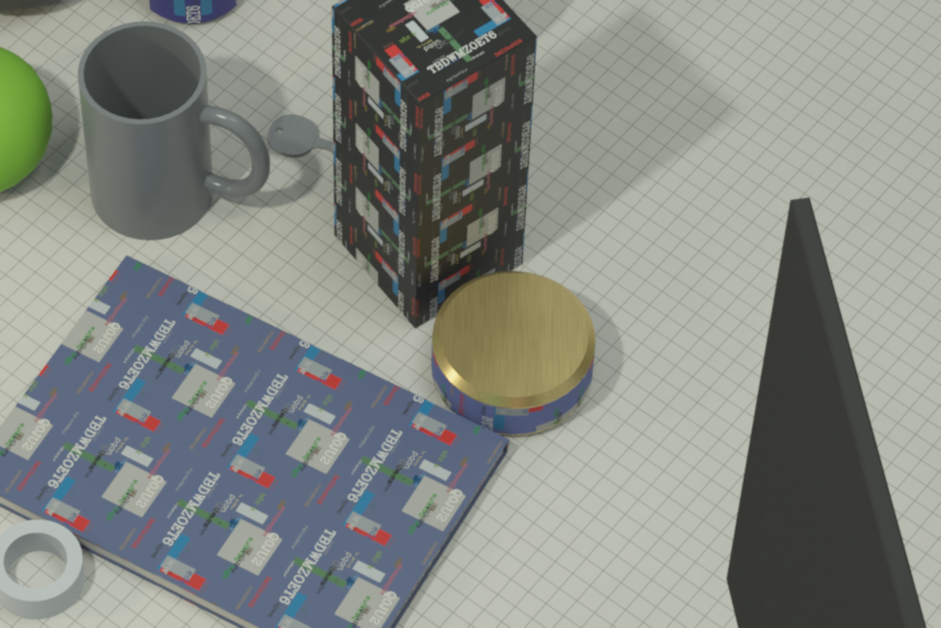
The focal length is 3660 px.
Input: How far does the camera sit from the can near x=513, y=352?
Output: Approximately 1.89 m
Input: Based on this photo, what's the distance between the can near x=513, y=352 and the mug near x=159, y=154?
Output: Approximately 0.21 m
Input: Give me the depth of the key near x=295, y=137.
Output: Approximately 2.00 m
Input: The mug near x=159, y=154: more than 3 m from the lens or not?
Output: No
